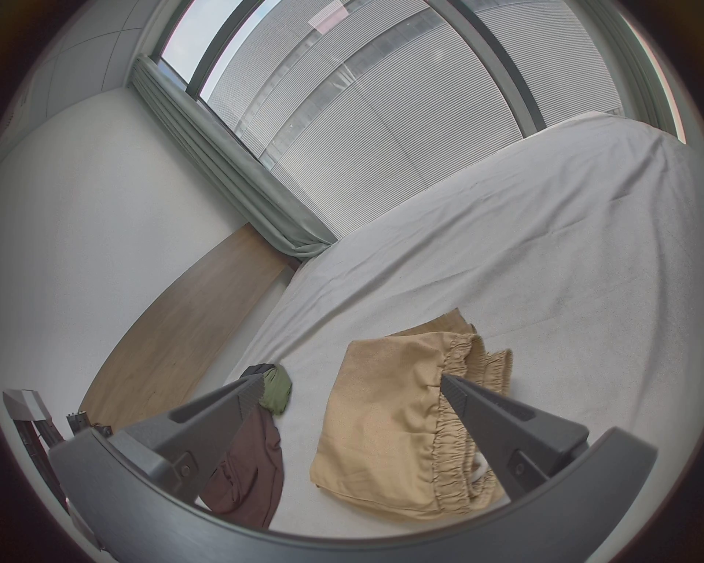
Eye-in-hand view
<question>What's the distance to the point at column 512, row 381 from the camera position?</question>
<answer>6.0 inches</answer>
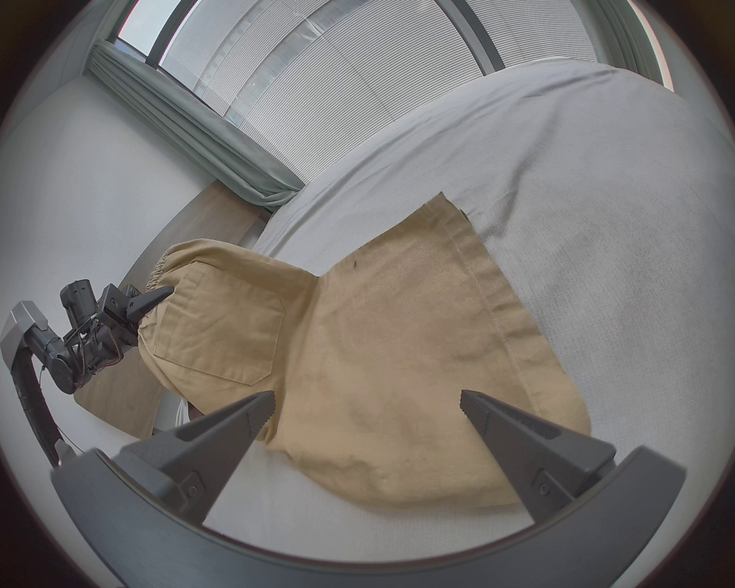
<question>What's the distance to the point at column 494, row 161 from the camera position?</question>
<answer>7.9 inches</answer>
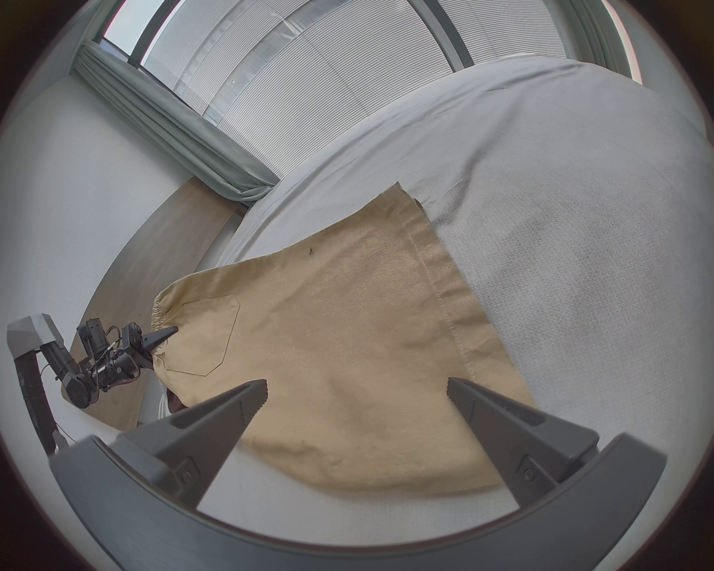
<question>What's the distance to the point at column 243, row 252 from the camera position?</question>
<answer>22.9 inches</answer>
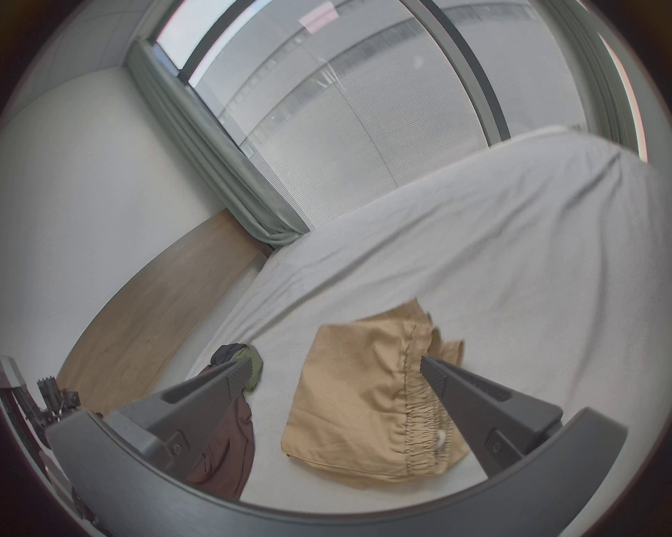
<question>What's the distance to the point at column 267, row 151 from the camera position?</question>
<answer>40.2 inches</answer>
